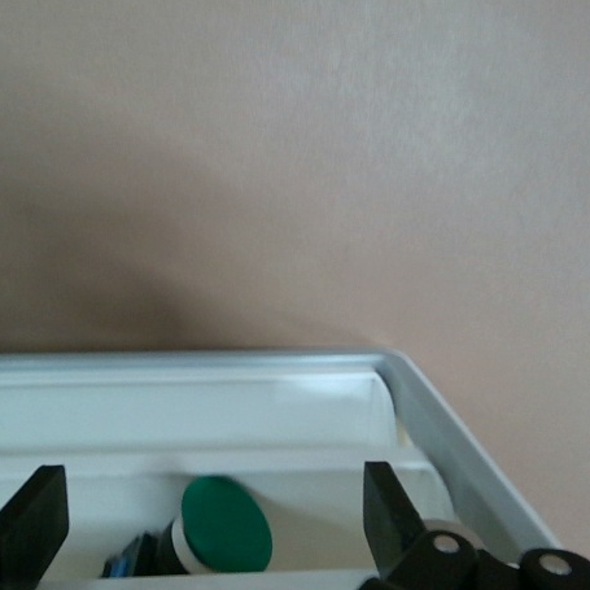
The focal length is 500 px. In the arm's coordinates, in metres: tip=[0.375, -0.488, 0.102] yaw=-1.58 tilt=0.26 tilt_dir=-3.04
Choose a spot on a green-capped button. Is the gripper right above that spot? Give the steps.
Green-capped button: at (227, 527)
Going straight down, the gripper lands at: (224, 334)
Gap right in the picture: about 0.002 m
Gap up in the picture: about -0.024 m
Picture right, in the arm's axes = (cos(yaw), sin(yaw)) = (cos(-1.58), sin(-1.58)) = (-0.009, -1.000)
Picture up, in the arm's axes = (-sin(yaw), cos(yaw)) = (1.000, -0.009)
Move = gap right * picture right + gap up * picture up = 0.002 * (-0.009, -1.000) + (-0.024) * (1.000, -0.009) = (-0.024, -0.002) m
New position = tip + move = (0.375, -0.488) + (-0.024, -0.002) = (0.351, -0.490) m
Distance to move = sqrt((-0.024)^2 + (-0.002)^2) = 0.024 m
Lined up (within 0.02 m)? 0.024 >= 0.02, so no
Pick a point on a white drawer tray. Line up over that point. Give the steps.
White drawer tray: at (90, 486)
Going straight down, the gripper lands at: (224, 334)
Gap right in the picture: about -0.048 m
Gap up in the picture: about -0.017 m
Picture right, in the arm's axes = (cos(yaw), sin(yaw)) = (cos(-1.58), sin(-1.58)) = (-0.009, -1.000)
Picture up, in the arm's axes = (-sin(yaw), cos(yaw)) = (1.000, -0.009)
Move = gap right * picture right + gap up * picture up = -0.048 * (-0.009, -1.000) + (-0.017) * (1.000, -0.009) = (-0.017, 0.048) m
New position = tip + move = (0.375, -0.488) + (-0.017, 0.048) = (0.358, -0.440) m
Distance to move = sqrt((-0.017)^2 + 0.048^2) = 0.051 m
Lined up already (within 0.02 m)? 0.051 >= 0.02, so no
